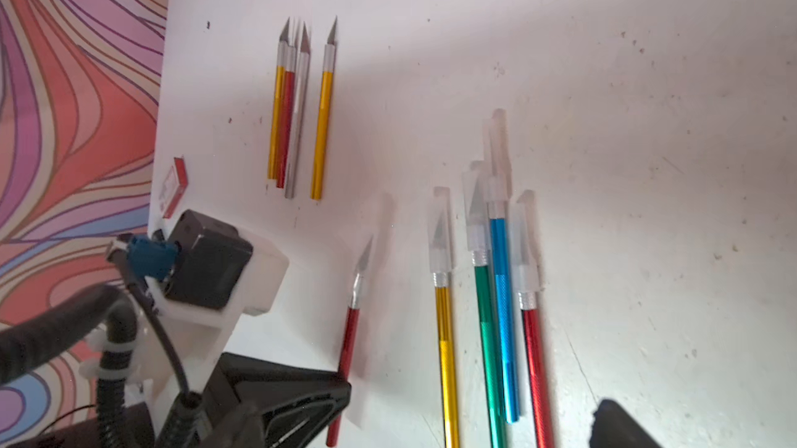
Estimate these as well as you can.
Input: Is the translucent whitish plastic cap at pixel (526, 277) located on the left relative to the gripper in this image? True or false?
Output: False
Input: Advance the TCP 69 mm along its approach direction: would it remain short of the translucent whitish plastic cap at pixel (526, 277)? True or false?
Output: True
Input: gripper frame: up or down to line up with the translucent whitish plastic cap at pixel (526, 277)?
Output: It's down.
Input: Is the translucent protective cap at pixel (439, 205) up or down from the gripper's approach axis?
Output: You'd move down.
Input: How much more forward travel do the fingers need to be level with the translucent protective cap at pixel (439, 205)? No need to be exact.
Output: 16 cm more.
